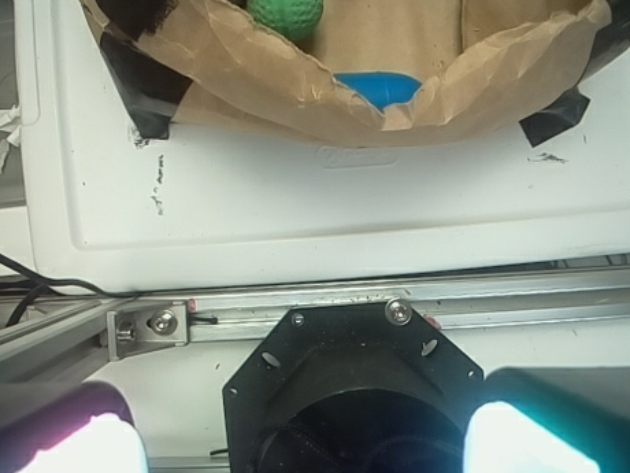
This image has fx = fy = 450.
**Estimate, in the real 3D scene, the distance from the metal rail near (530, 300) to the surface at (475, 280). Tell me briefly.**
~38 mm

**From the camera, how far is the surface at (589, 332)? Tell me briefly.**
Depth: 289 mm.

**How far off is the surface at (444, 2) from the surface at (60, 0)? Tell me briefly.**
It comes to 245 mm.

